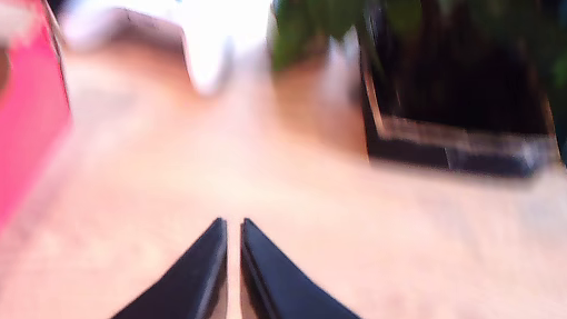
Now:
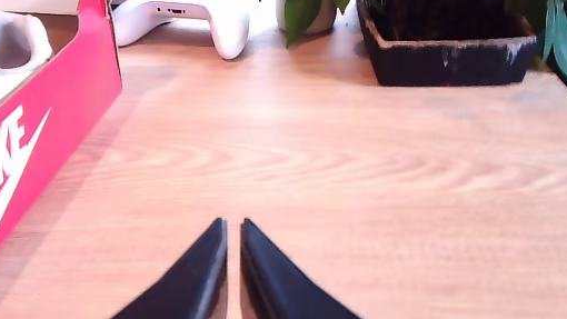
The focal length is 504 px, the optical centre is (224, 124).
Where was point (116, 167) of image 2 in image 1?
[48, 258]
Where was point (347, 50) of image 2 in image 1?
[339, 91]
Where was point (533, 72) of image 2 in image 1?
[545, 171]
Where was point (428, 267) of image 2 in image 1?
out of view
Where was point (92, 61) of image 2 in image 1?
[31, 116]
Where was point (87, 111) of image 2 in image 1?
[22, 173]
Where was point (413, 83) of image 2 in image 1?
[406, 167]
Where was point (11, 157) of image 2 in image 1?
out of view
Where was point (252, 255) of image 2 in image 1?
on the gripper
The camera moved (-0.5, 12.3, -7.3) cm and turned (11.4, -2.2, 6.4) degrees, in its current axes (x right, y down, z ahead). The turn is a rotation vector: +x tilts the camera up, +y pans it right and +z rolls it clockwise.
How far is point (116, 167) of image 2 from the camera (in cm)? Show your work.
In image 1: (48, 258)
Lens distortion: small
Corrected for the turn = (48, 258) rotated by (-11.4, 2.2, -6.4) degrees = (79, 390)
Disparity in y = 390 − 167 = 223 px
Pixels from centre = 390 − 124 = 266 px
Depth = (focal length × move down − pixels from centre × move ahead) ÷ disparity = (504 × 12.3 − 266 × (-7.3)) ÷ 223 = (6199.2 − (-1941.8)) ÷ 223 = 8141 ÷ 223 = 36.5 cm
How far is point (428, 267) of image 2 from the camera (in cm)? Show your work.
In image 1: out of view, so can't triangulate
Depth by eye ≈ 27.0 cm
